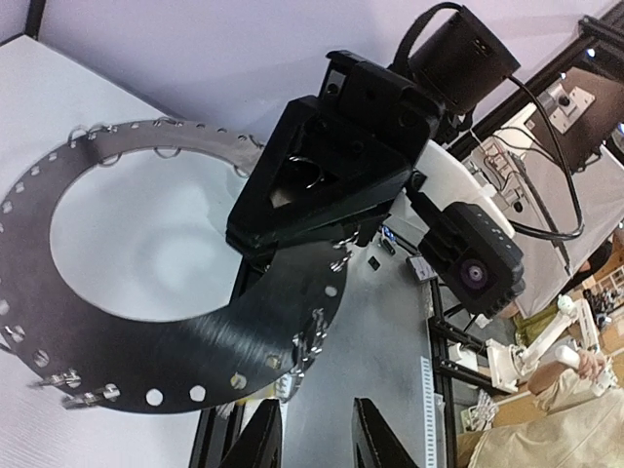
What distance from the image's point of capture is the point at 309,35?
0.550m

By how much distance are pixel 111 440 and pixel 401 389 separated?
0.534 metres

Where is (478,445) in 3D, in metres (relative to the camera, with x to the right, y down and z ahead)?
(0.506, 0.611, 0.753)

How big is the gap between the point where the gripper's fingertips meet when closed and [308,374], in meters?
0.452

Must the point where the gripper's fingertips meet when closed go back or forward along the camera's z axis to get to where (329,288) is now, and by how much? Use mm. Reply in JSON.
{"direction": "forward", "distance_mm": 21}

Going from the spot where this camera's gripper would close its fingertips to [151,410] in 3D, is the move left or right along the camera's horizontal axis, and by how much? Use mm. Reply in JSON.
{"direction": "left", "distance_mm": 41}

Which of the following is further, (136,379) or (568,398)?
(568,398)

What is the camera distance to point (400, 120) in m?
0.141

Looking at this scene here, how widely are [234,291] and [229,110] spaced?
38.9 centimetres

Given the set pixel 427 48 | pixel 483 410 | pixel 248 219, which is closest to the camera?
pixel 248 219

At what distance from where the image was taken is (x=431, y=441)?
57.6 centimetres

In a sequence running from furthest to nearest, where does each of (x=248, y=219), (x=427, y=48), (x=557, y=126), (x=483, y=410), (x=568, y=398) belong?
(x=483, y=410)
(x=568, y=398)
(x=557, y=126)
(x=427, y=48)
(x=248, y=219)

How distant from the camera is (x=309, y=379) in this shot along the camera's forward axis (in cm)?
50.7

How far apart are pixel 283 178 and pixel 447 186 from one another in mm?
87

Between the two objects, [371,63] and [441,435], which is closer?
[371,63]

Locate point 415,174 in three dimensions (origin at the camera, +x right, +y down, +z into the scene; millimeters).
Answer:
(59, -33, 170)

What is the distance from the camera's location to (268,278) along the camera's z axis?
110mm

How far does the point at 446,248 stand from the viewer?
0.153 meters

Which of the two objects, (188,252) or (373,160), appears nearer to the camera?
(373,160)

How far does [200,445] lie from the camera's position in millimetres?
353

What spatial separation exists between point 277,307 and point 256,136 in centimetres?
66.2

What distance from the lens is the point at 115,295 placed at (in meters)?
0.396

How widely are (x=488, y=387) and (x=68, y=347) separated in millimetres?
1012

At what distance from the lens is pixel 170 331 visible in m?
0.086

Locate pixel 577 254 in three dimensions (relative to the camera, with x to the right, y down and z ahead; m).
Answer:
(1.113, 0.079, 1.048)

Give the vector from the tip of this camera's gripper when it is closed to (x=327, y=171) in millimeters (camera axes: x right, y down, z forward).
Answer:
(8, -84, 59)

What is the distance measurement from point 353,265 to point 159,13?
2.232ft
